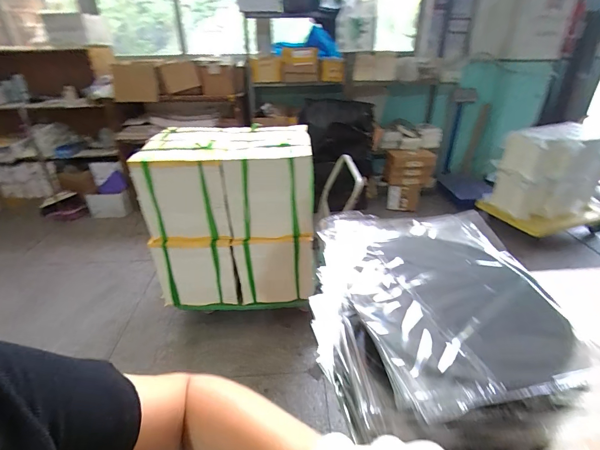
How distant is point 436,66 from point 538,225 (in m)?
1.320

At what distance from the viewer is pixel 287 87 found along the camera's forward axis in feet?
8.288

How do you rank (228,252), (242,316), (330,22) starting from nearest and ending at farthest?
(228,252), (242,316), (330,22)

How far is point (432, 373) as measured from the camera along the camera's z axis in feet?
0.983

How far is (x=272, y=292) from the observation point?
5.336ft

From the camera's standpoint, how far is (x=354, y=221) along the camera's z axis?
0.515 m

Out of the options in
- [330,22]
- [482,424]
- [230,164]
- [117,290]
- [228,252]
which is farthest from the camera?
[330,22]

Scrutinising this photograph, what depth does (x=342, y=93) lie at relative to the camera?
8.539 feet

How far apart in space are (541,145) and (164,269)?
2.375m

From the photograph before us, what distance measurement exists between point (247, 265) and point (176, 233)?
1.177 feet

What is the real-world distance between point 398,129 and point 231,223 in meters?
1.923

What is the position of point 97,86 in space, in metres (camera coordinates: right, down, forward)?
(-1.492, -1.021, 2.362)

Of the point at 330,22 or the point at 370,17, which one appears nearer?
the point at 370,17

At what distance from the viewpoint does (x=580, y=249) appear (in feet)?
7.270

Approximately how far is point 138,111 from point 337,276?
95.38 inches

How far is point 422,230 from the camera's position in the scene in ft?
1.795

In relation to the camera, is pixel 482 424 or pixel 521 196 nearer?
pixel 482 424

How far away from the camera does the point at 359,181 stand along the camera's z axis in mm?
1476

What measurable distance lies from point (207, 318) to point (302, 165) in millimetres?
1064

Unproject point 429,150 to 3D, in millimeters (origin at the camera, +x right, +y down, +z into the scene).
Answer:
(1058, -604, 2611)

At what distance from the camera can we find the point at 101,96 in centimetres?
239.9

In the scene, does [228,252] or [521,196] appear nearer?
[228,252]

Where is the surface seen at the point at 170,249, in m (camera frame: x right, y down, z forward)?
(-0.603, 0.115, 1.488)
